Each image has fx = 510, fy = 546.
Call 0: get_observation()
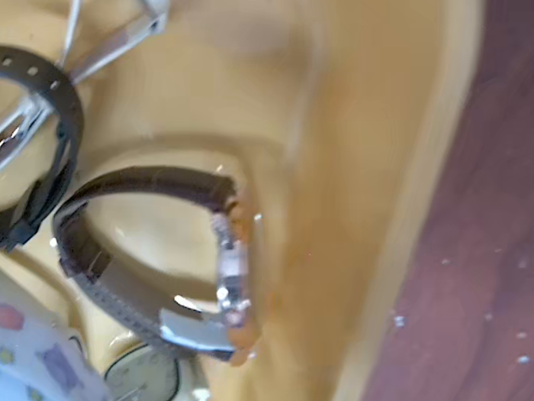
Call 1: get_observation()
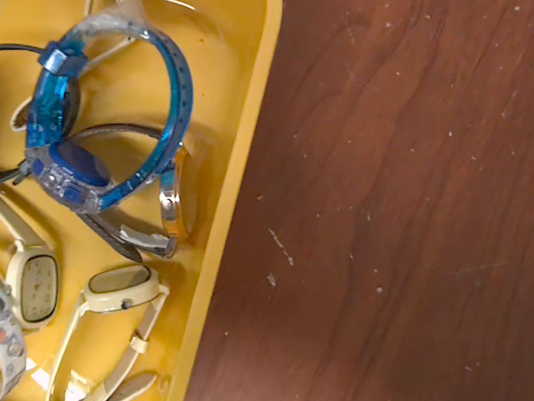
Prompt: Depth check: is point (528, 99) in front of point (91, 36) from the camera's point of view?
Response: nope

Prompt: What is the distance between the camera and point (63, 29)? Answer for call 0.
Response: approximately 15 cm

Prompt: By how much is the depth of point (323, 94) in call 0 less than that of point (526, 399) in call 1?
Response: 9 cm

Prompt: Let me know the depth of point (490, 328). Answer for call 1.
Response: approximately 26 cm

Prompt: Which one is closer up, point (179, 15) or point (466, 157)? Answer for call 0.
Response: point (179, 15)

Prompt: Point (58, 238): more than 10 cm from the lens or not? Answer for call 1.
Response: yep

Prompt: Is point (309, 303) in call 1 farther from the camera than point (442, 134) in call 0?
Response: yep

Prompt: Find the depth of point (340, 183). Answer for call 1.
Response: approximately 26 cm

